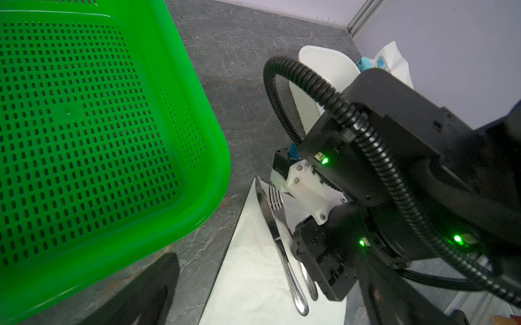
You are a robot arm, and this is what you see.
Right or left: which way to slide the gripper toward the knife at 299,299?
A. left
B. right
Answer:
B
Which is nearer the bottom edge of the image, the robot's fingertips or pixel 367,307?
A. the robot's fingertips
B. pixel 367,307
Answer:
B
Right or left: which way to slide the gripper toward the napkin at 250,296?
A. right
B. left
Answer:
B
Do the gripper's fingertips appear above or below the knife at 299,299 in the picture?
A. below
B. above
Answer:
B
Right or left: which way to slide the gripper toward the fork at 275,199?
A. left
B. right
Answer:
B
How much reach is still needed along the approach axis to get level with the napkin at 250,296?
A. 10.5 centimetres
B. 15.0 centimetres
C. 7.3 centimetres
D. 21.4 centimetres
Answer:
C
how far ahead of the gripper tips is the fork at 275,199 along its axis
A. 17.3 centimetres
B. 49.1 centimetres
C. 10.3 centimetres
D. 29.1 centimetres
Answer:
A
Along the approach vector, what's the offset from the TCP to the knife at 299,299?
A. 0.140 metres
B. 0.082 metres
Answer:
B
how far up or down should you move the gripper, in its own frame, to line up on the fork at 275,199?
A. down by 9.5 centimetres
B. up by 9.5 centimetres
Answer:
A
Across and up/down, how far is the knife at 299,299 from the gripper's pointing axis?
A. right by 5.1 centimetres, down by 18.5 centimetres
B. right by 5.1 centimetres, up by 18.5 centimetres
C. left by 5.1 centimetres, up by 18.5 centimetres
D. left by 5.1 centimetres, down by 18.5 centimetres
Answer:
A
